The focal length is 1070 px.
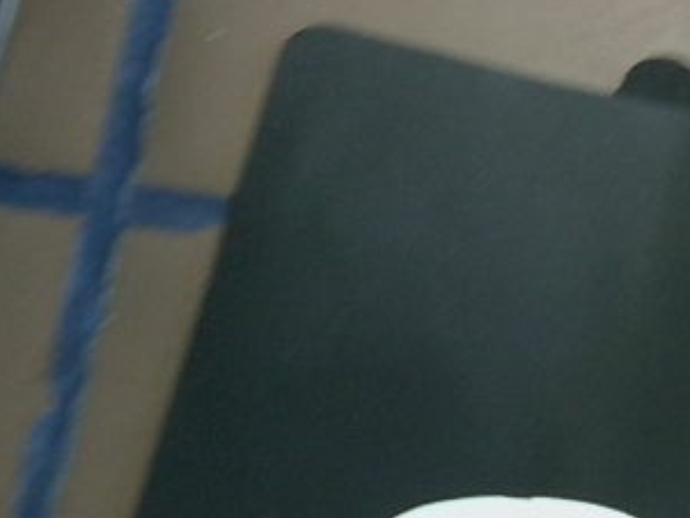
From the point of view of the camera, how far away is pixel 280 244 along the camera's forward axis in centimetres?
23.7

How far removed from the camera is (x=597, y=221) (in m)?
0.239

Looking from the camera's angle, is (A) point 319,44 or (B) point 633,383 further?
(A) point 319,44

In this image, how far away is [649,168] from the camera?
24.2 centimetres

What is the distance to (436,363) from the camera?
0.229 m

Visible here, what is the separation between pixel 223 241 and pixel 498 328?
63 mm

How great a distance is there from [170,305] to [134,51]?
0.201 ft

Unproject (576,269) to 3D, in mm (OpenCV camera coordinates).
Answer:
(52, 2, 235)

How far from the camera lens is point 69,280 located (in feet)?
0.772

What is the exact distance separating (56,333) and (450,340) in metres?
0.084

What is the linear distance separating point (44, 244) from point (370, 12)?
0.299ft

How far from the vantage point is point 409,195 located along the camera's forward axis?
240 millimetres

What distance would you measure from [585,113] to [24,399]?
5.48 inches

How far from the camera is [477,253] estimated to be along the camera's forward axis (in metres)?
0.237

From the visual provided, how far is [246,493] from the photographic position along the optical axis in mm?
221

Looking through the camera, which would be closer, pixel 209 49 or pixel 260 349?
pixel 260 349

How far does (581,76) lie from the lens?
250 mm

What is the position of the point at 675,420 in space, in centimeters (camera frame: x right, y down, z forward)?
(7.1, 3.5, 22.5)

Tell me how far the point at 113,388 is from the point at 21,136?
6.1 cm

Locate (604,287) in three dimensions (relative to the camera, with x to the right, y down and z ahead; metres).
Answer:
(0.058, 0.006, 0.234)
